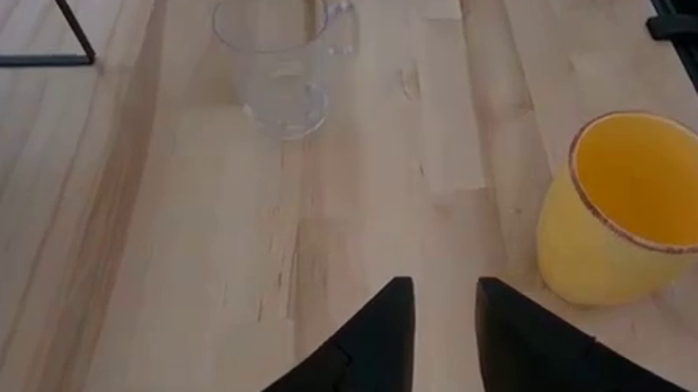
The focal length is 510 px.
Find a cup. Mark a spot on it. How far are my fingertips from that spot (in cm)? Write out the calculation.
Where the fingertips would meet: pixel (454, 308), depth ≈ 11.0 cm
Cup: pixel (645, 198), depth ≈ 30.5 cm
Forward = object depth - fingertip depth = 30.5 - 11.0 = 19.5 cm
Right of the fingertips ≈ 13.4 cm
Down from the fingertips ≈ -3.2 cm
Straight-line distance = √(forward² + right² + down²) = √(19.5² + 13.4² + (-3.2)²) = 23.9 cm
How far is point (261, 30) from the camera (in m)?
0.447
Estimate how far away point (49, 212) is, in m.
0.337
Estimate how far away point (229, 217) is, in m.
0.346
